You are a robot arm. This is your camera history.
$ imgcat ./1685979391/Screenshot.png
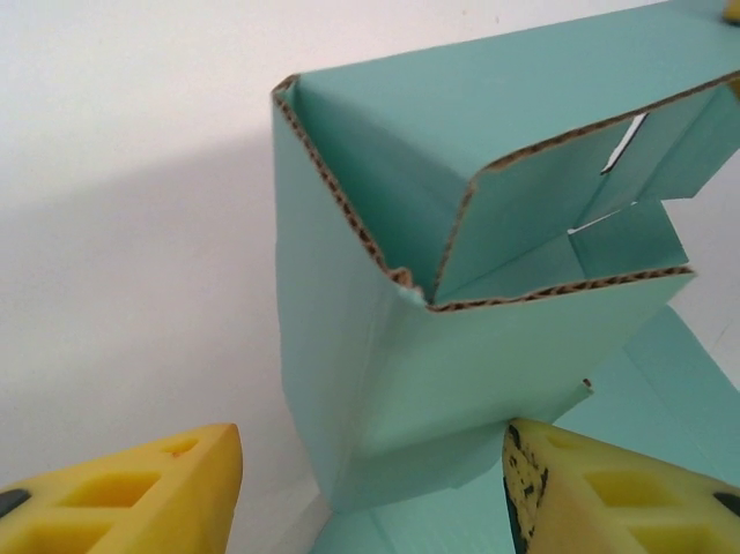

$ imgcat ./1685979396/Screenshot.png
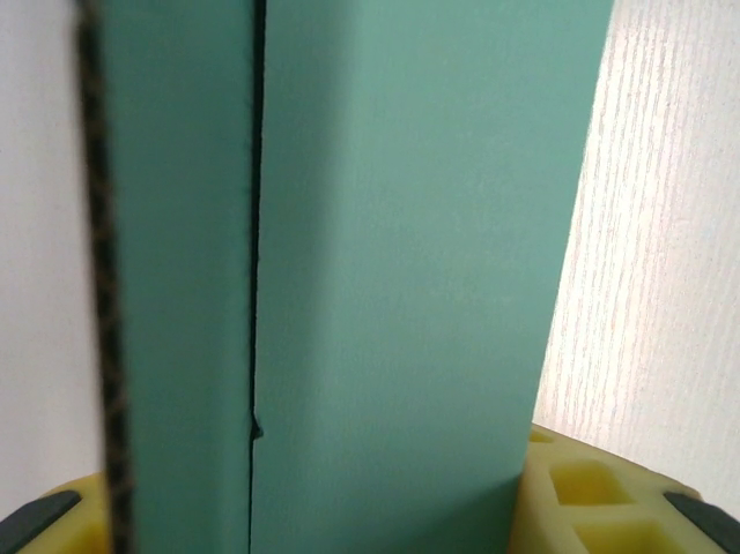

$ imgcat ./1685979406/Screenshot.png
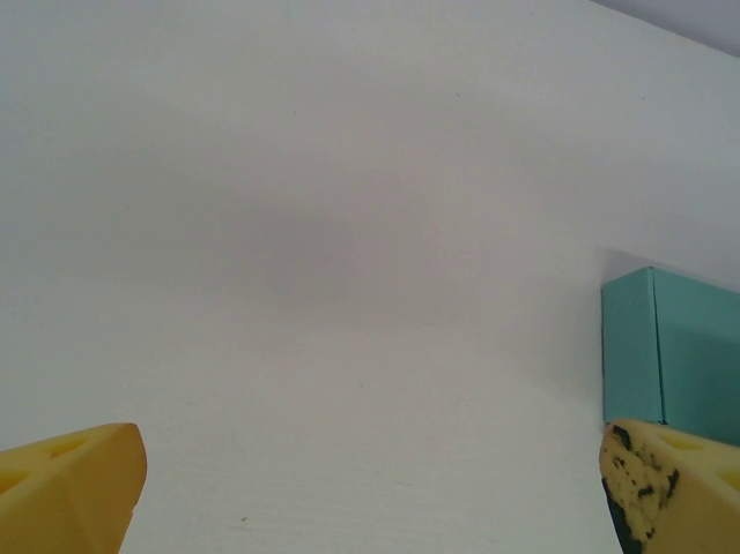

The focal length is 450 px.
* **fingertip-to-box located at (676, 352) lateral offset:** Right: 0.188 m.
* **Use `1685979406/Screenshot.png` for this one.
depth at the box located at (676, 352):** 0.278 m.
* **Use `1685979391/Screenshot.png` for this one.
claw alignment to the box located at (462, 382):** Right: 0.014 m, then up: 0.023 m.
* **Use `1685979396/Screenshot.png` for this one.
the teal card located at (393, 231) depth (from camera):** 0.058 m.
